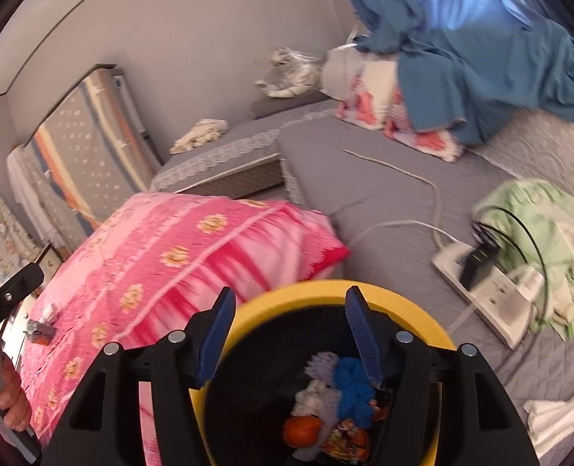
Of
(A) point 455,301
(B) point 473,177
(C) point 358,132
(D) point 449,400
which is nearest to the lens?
(D) point 449,400

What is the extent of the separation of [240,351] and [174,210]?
12.97 inches

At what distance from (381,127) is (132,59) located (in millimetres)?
2437

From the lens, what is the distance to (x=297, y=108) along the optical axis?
1752mm

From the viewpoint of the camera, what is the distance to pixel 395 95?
0.741m

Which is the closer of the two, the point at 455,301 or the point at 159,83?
the point at 455,301

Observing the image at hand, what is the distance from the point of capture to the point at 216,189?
149.6cm

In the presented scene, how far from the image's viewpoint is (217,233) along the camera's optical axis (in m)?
0.337

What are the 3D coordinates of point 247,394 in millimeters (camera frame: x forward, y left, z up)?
(257, 54, -216)

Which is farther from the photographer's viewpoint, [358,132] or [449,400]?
[358,132]

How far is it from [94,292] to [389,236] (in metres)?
0.587

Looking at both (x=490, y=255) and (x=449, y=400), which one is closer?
(x=449, y=400)

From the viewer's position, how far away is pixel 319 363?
11.95 inches

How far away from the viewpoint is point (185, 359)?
6.5 centimetres

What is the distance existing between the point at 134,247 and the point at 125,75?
95.21 inches

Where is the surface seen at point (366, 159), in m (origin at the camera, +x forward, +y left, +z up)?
(0.696, -0.254, 0.235)

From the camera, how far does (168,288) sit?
0.265 m

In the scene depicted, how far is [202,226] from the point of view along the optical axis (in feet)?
1.165

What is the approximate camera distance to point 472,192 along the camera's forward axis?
1.431ft

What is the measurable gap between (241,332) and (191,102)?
2.355 m

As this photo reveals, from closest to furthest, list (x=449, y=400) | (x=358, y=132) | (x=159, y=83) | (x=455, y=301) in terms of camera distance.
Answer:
(x=449, y=400) < (x=455, y=301) < (x=358, y=132) < (x=159, y=83)

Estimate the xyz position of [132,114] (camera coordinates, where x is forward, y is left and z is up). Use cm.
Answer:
(167.3, 148.5, 111.8)

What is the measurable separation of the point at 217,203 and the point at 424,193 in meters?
0.458
